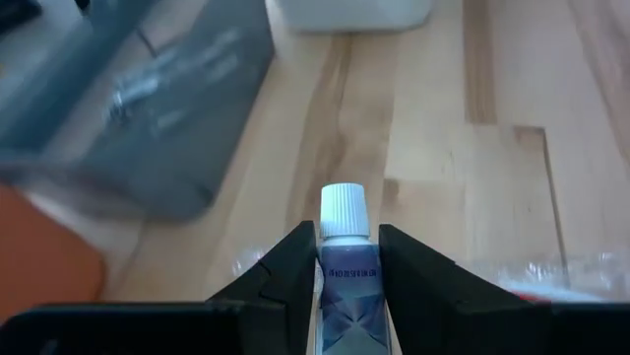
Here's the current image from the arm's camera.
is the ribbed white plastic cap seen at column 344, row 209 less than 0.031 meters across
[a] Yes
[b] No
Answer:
a
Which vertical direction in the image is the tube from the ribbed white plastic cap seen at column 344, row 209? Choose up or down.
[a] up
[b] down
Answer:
b
